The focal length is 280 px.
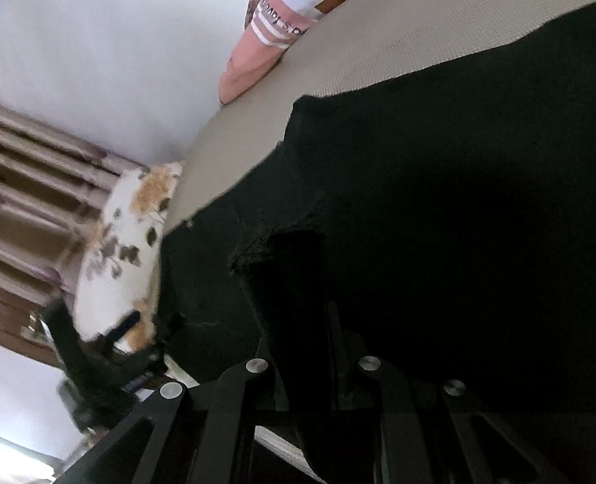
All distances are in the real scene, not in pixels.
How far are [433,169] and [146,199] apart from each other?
821 millimetres

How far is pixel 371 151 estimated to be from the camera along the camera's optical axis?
0.487ft

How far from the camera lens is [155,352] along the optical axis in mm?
230

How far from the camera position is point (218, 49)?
56.5cm

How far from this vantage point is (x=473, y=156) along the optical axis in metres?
0.100

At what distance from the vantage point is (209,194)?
1.396 ft

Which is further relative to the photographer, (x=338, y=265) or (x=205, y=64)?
(x=205, y=64)

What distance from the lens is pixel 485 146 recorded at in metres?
0.096

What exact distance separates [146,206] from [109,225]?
17.6cm

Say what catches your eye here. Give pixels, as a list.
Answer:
- frayed hem (274, 244)

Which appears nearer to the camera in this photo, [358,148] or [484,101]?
[484,101]

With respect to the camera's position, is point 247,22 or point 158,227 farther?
point 158,227

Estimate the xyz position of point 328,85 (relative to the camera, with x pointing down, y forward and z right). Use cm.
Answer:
(-14.9, 23.5, 2.7)

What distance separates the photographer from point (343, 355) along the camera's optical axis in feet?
0.271

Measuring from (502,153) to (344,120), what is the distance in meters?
0.108

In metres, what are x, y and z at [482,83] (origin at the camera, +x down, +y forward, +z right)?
(-0.081, 0.101, 0.093)

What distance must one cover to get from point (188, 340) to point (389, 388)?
0.792 feet

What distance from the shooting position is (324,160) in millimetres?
178
